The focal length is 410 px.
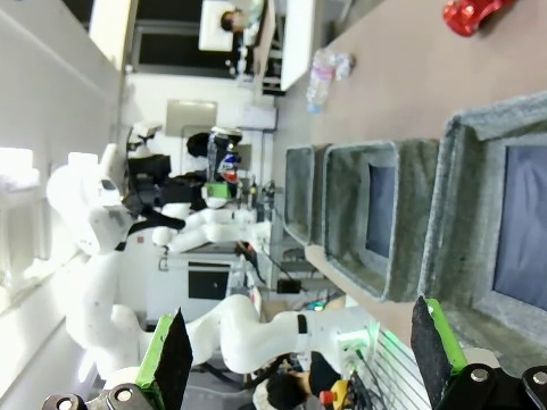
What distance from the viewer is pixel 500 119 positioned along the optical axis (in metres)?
0.334

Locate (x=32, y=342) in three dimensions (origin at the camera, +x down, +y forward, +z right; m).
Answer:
(1.139, 2.942, -2.025)

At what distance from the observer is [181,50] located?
6108mm

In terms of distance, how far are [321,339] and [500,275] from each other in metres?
0.716

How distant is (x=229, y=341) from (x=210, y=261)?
7.564 ft

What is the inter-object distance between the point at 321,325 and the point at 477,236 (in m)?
0.691

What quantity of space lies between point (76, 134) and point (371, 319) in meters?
4.125

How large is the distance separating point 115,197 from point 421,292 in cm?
48.3

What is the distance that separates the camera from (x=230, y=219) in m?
2.808

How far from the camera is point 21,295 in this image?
2843mm

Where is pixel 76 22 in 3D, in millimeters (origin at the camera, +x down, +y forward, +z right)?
(-1917, 3739, -2076)

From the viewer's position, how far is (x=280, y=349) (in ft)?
3.331

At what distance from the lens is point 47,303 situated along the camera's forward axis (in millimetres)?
3343

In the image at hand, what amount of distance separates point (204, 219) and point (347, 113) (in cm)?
187.1

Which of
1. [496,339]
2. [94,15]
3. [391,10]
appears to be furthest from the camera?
[94,15]

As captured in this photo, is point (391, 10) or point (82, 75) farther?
point (82, 75)

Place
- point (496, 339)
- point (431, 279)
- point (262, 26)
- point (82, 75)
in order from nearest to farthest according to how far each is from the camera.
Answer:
point (496, 339)
point (431, 279)
point (262, 26)
point (82, 75)

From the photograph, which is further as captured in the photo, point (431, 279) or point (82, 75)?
point (82, 75)

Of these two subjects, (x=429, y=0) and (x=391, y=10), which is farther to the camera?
(x=391, y=10)

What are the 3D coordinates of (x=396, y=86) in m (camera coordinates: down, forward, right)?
(-0.204, 0.674, 0.210)

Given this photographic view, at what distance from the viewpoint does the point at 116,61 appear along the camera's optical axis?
5771mm

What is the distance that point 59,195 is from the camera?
692mm

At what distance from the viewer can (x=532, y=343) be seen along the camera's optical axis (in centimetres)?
32.0
